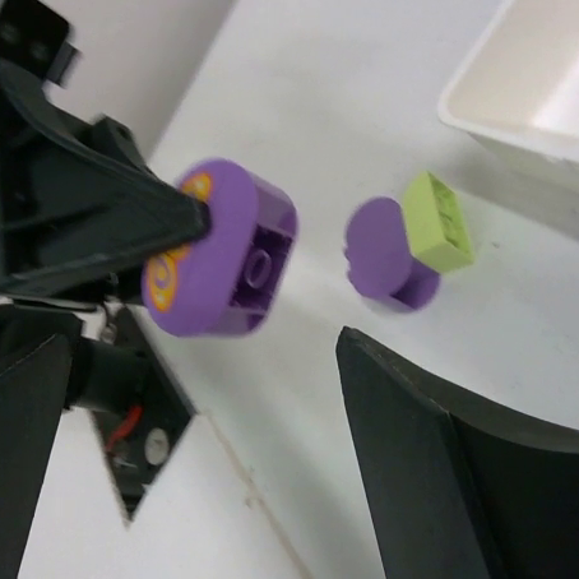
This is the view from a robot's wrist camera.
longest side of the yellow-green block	5.5 cm.
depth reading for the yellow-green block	25.7 cm.
